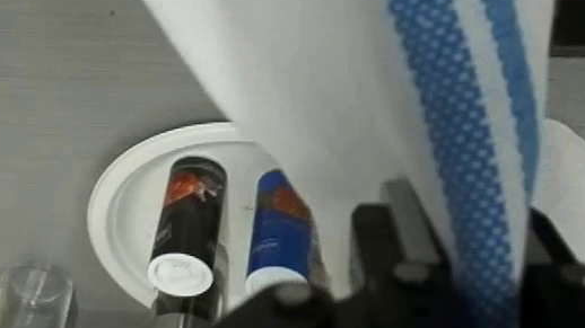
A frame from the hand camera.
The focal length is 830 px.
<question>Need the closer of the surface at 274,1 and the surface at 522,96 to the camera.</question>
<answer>The surface at 522,96.</answer>
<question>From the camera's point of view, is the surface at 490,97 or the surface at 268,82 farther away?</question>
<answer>The surface at 268,82.</answer>
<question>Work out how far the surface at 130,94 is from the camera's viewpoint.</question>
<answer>53.2 centimeters.</answer>
